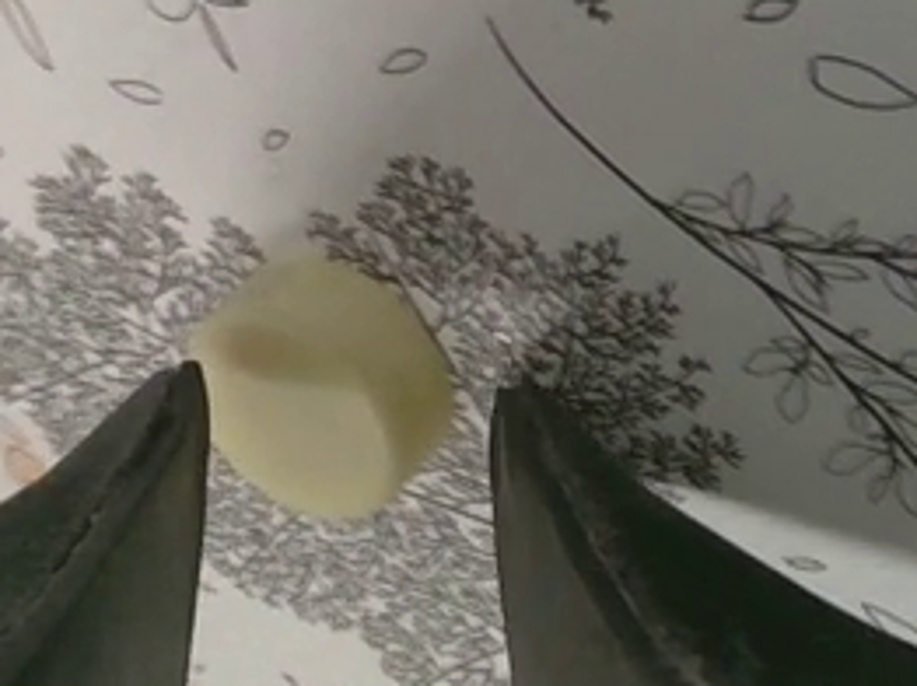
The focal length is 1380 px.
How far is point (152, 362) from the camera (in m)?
0.18
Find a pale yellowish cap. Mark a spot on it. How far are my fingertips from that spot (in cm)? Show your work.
Where the fingertips would meet: pixel (347, 406), depth ≈ 14.9 cm
Pale yellowish cap: pixel (323, 365), depth ≈ 14.7 cm
Forward = object depth − fingertip depth = 14.7 − 14.9 = -0.2 cm
Right of the fingertips ≈ -0.3 cm
Down from the fingertips ≈ -0.5 cm
Distance = √(forward² + right² + down²) = √((-0.2)² + (-0.3)² + (-0.5)²) = 0.6 cm
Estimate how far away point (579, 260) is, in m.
0.14
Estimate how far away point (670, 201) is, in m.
0.12
